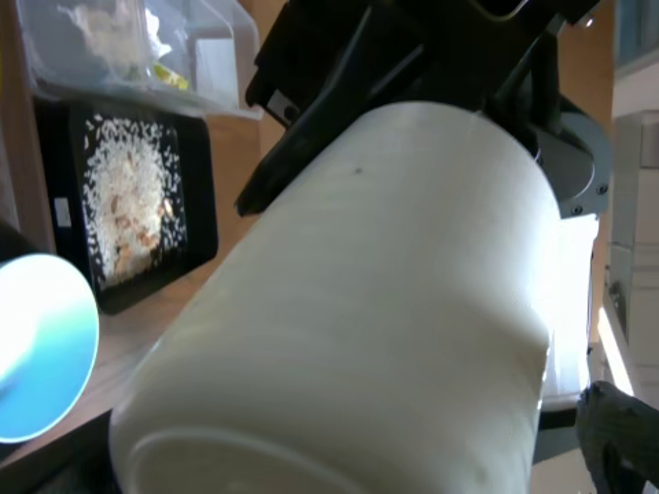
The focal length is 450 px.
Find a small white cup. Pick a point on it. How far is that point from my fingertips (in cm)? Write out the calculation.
Where the fingertips would meet: at (376, 406), depth: about 9.5 cm
Small white cup: at (18, 321), depth: about 33.1 cm
Forward = object depth - fingertip depth = 33.1 - 9.5 = 23.6 cm
Right of the fingertips: about -27.1 cm
Down from the fingertips: about 2.1 cm
Straight-line distance = sqrt(forward^2 + right^2 + down^2) = sqrt(23.6^2 + (-27.1)^2 + 2.1^2) = 36.0 cm
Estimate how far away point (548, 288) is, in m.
0.10
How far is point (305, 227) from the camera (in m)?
0.07
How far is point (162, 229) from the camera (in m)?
0.54
